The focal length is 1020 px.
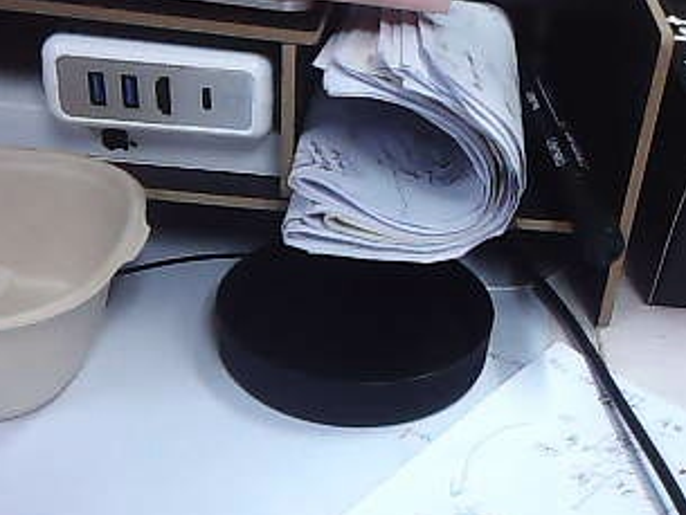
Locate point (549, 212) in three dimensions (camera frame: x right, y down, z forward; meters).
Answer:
(0.081, -0.018, 0.395)

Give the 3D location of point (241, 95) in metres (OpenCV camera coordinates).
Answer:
(-0.035, -0.057, 0.366)

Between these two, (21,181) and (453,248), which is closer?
(453,248)

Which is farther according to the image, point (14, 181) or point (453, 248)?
point (14, 181)

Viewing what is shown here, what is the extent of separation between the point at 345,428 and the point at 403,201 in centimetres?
7.9

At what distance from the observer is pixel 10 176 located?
0.39 meters

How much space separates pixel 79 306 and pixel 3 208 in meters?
0.10

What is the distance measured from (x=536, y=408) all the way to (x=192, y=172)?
6.14 inches

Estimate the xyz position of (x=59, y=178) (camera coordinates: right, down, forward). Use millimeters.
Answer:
(-102, -28, 387)

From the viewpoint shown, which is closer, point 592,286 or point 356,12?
point 356,12

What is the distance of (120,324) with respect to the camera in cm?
38.7

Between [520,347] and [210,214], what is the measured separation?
0.501 ft

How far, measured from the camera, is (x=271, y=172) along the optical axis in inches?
15.60

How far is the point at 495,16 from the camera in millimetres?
421

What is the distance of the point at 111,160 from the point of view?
1.302ft

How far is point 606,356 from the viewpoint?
0.39m

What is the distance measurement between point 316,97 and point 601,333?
14.6 centimetres

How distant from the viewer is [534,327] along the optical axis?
1.323ft

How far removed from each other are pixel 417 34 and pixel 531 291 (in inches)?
4.97

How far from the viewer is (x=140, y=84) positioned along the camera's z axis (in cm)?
36.7

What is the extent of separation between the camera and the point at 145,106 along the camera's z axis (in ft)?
1.22
